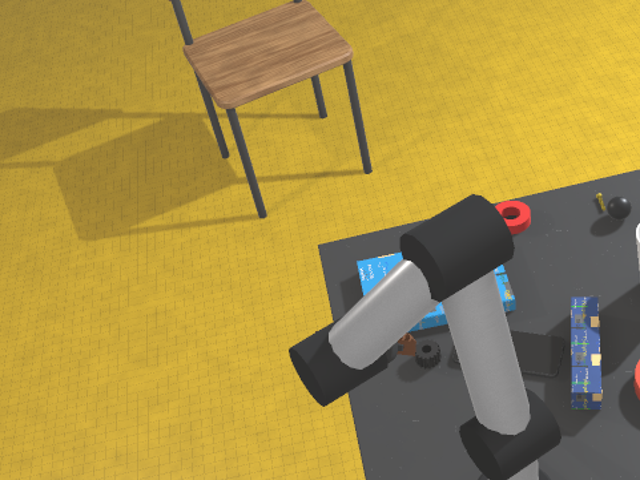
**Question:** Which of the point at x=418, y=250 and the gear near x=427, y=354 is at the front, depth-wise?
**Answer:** The point at x=418, y=250.

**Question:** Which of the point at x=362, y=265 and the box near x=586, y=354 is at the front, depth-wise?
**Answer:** The box near x=586, y=354.

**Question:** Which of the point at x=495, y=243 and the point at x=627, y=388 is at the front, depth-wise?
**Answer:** The point at x=495, y=243.

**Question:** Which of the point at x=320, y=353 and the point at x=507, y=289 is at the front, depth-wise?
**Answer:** The point at x=320, y=353.

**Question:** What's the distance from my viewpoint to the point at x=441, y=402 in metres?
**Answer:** 1.4 meters.

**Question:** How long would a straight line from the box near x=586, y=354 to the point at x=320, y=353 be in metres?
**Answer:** 0.5 meters.

